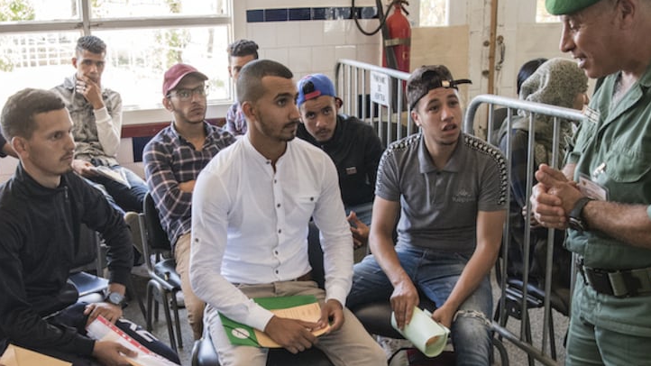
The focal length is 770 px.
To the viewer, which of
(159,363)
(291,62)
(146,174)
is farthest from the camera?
(291,62)

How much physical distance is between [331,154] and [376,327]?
110 cm

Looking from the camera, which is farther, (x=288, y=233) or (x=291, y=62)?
(x=291, y=62)

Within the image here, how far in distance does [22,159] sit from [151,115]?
10.8 feet

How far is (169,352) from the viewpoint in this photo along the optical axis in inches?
97.2

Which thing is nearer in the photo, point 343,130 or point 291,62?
point 343,130

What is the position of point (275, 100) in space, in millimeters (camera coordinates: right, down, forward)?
(-169, -274, 2588)

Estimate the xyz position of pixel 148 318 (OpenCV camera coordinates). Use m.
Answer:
(-0.90, 0.69, 3.83)

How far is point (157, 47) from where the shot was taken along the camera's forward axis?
5.70m

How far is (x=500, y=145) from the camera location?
3.74 metres

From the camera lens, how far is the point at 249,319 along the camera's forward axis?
7.88 feet

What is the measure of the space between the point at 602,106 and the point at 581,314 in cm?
53

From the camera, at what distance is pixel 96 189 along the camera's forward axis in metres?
2.77

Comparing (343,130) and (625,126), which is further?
(343,130)

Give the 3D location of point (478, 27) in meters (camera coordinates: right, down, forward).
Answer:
(1.32, -1.34, 6.85)

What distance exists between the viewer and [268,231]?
8.67 ft

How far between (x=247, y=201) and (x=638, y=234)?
1283 millimetres

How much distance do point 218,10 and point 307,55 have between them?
0.75 metres

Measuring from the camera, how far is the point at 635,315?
1.80m

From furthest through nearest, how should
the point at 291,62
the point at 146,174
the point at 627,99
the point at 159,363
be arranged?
the point at 291,62
the point at 146,174
the point at 159,363
the point at 627,99

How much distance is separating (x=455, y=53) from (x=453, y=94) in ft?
12.9

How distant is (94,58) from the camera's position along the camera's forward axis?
186 inches

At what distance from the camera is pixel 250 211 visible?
259 cm
